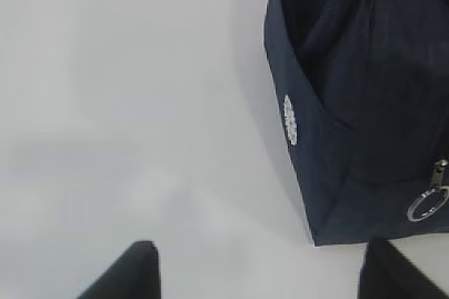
The gripper should line up with the bag @ (425, 29); which way should it move sideways?
Answer: Right.
Will moving the gripper forward by 10 cm undershoot the bag @ (425, 29) at the fingertips? Answer yes or no.
Answer: Yes.
Should the gripper go down or up in the frame to widen its gap from the bag @ (425, 29)?
Answer: Down.
